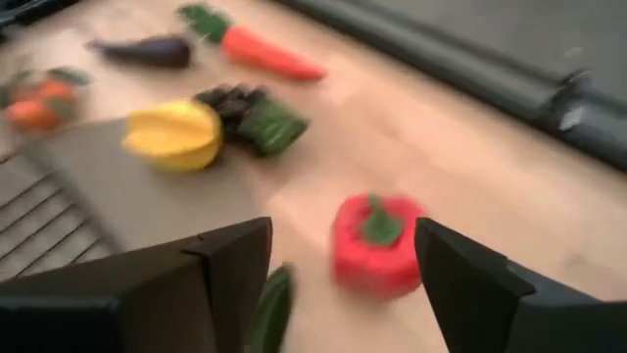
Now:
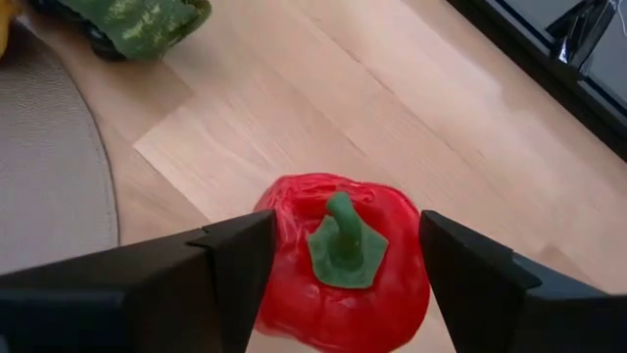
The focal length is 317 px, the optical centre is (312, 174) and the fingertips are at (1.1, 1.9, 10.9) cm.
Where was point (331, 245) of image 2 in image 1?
[372, 224]
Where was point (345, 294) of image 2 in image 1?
[379, 249]
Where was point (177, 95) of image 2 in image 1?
[291, 173]
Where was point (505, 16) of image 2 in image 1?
[500, 97]
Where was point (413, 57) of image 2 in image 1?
[438, 134]
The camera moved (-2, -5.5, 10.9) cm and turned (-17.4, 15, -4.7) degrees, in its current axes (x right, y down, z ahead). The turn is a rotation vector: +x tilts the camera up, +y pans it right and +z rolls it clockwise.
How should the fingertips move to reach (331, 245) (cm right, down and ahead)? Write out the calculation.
Match in image 1: (372, 224)
Lens distortion: small
Without the rotation = (372, 224) rotated by (17.4, -15, 4.7) degrees = (287, 128)
Parallax in y = 128 - 245 = -117 px
Pixels from centre = 128 - 174 = -46 px
Depth = (focal length · move down - pixels from centre · move ahead) / parallax = (317 · (-5.5) - (-46) · 10.9) / (-117) = (-1743.5 - (-501.4)) / (-117) = -1242.1 / (-117) = 10.6 cm
Right of the camera = (x - centre x) · depth / focal length = (331 - 312) · 10.6 / 317 = 0.6 cm
Down from the camera = (y - centre y) · depth / focal length = (245 - 174) · 10.6 / 317 = 2.4 cm
From the fingertips = (right, down, depth) - fingertips = (0.6, 2.4, 10.6) - (1.1, 1.9, 10.9) = (-0.5, 0.5, -0.3) cm
Between the fingers? yes
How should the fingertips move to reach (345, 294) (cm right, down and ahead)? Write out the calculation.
Match in image 1: (379, 249)
Lens distortion: small
Without the rotation = (379, 249) rotated by (17.4, -15, 4.7) degrees = (292, 152)
Parallax in y = 152 - 294 = -142 px
Pixels from centre = 152 - 174 = -22 px
Depth = (focal length · move down - pixels from centre · move ahead) / parallax = (317 · (-5.5) - (-22) · 10.9) / (-142) = (-1743.5 - (-239.8)) / (-142) = -1503.7 / (-142) = 10.6 cm
Right of the camera = (x - centre x) · depth / focal length = (345 - 312) · 10.6 / 317 = 1.1 cm
Down from the camera = (y - centre y) · depth / focal length = (294 - 174) · 10.6 / 317 = 4.0 cm
From the fingertips = (right, down, depth) - fingertips = (1.1, 4.0, 10.6) - (1.1, 1.9, 10.9) = (0.0, 2.1, -0.3) cm
Between the fingers? no
